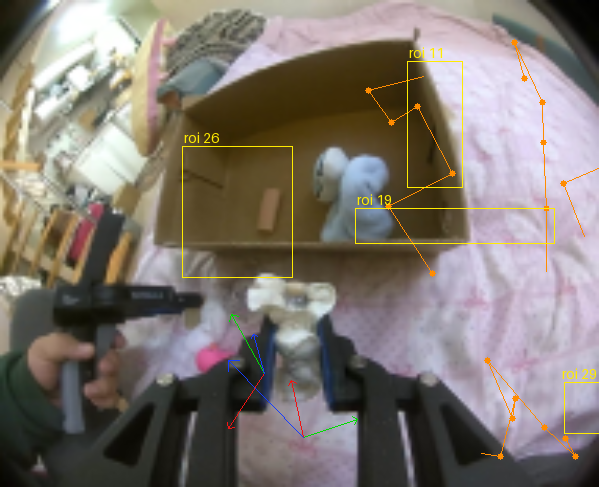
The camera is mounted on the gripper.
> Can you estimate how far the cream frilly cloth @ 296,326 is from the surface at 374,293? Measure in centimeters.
about 11.6 cm
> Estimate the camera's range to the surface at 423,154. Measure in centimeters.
about 20.0 cm
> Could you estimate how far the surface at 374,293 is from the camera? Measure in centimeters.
about 19.7 cm
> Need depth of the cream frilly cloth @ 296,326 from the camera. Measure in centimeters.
about 10.5 cm
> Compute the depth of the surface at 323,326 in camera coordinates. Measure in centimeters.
about 10.1 cm
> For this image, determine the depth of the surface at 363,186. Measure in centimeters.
about 15.8 cm
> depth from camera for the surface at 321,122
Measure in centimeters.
about 25.7 cm
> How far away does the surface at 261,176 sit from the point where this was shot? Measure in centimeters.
about 29.0 cm
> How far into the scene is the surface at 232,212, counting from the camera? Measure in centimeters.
about 30.6 cm
